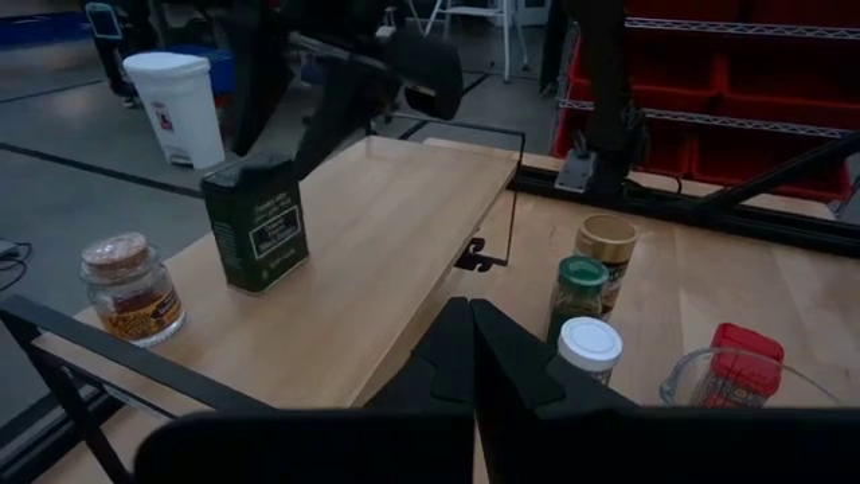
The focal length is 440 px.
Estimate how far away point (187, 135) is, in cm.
253.6
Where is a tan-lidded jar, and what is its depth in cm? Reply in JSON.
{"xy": [608, 233], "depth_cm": 44.4}
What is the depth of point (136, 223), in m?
2.092
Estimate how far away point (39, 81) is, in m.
4.001
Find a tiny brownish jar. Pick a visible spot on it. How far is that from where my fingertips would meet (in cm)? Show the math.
Where the fingertips would meet: at (473, 322), depth ≈ 11.0 cm
Tiny brownish jar: at (132, 296), depth ≈ 24.0 cm
Ahead = object depth - fingertip depth = 24.0 - 11.0 = 13.0 cm
Right of the fingertips ≈ -17.8 cm
Down from the fingertips ≈ 0.9 cm
Straight-line distance = √(ahead² + right² + down²) = √(13.0² + (-17.8)² + 0.9²) = 22.1 cm
